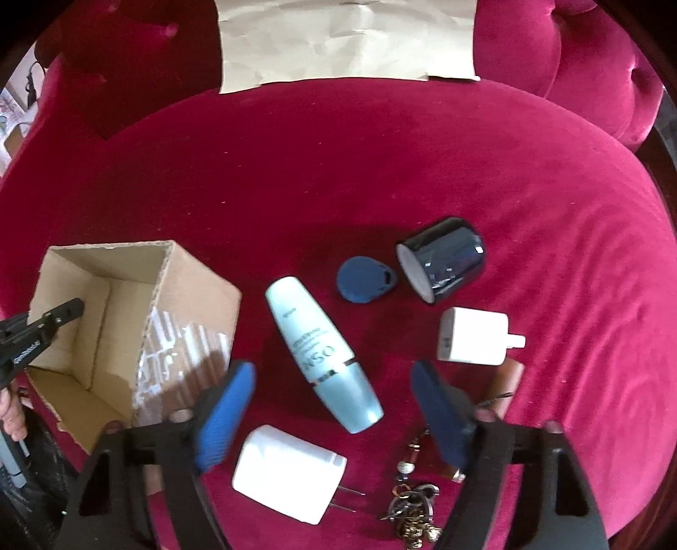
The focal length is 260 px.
Q1. which of the surface at column 262, row 121 and the box at column 126, row 321 does the camera see from farther away
A1. the surface at column 262, row 121

Q2. Let me know the depth of the surface at column 158, row 323. Roughly is fine.
A2. 0.09 m

Q3. Need to know if the surface at column 165, row 337 is further from the camera than the surface at column 343, row 83. (yes/no)
A3. no

Q4. Does the gap between the lens and the surface at column 400, row 315 exceed 0.2 m? (yes/no)
A4. no

Q5. the surface at column 256, row 306 or the surface at column 472, row 380 nearer to camera
A5. the surface at column 472, row 380

Q6. Give the 3D distance separating the box at column 126, row 321 and the surface at column 165, row 337. Roughly is fine.
A6. 0.12 m

